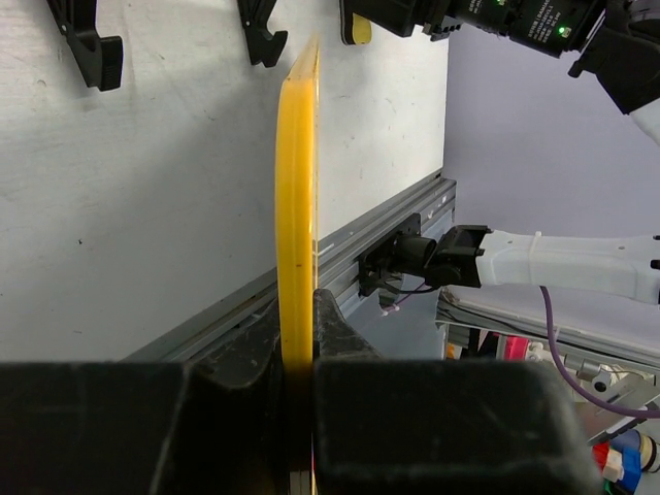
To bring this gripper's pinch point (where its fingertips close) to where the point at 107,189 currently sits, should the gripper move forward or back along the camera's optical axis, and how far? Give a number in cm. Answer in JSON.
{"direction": "forward", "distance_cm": 11.7}

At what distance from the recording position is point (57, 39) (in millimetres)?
227

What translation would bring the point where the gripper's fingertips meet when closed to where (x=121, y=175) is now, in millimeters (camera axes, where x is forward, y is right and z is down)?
(123, -131, -68)

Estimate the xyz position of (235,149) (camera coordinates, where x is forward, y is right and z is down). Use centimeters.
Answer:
(35.1, -7.5, -8.9)

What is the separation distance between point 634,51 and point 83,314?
44.7cm

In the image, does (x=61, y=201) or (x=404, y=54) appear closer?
(x=61, y=201)

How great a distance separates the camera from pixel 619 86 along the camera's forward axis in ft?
1.077

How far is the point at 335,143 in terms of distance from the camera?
47.5 centimetres

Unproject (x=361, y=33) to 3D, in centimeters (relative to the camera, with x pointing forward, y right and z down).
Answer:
(44.6, 4.3, -24.2)

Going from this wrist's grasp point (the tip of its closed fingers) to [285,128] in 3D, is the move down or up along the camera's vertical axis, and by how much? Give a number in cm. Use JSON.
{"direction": "up", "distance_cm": 3.9}

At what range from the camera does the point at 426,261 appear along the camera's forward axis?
1.951 feet

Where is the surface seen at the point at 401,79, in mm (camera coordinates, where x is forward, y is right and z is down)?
(584, 115, -248)

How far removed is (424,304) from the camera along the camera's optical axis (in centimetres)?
86.3

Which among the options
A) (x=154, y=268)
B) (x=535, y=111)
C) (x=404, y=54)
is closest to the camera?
(x=154, y=268)

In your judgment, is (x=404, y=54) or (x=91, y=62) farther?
(x=404, y=54)

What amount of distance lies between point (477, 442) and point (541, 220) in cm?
86.0

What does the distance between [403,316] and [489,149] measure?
0.362 meters

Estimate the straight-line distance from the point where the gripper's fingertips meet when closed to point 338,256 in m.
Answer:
0.379

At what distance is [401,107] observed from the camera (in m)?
0.600

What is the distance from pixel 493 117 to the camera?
74.7 cm

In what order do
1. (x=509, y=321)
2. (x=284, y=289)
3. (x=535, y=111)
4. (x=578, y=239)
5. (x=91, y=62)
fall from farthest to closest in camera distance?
(x=509, y=321)
(x=535, y=111)
(x=578, y=239)
(x=91, y=62)
(x=284, y=289)

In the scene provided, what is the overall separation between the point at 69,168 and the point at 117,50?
77 mm

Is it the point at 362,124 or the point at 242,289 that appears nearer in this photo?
the point at 242,289

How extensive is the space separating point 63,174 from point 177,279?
0.117m

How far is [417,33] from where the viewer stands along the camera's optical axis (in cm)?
59.7

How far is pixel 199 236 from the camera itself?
337mm

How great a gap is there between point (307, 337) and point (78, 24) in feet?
0.771
